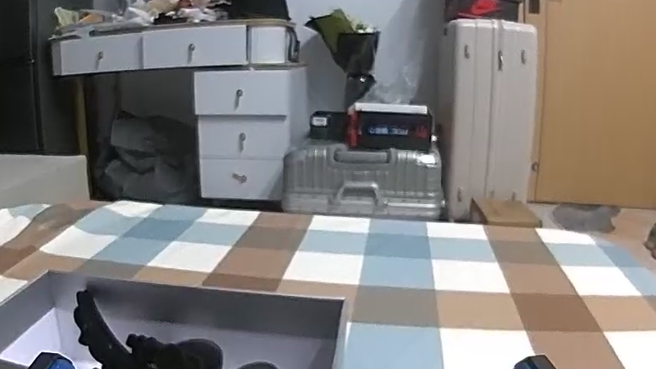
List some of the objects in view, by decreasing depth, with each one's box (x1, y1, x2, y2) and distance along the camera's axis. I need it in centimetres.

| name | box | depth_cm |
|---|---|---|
| white drawer cabinet | [199, 157, 283, 200] | 184.6 |
| white drawer cabinet | [194, 67, 306, 117] | 171.3 |
| white drawer cabinet | [143, 24, 248, 69] | 169.0 |
| silver suitcase | [438, 20, 538, 220] | 152.0 |
| silver suitcase | [282, 142, 443, 220] | 150.6 |

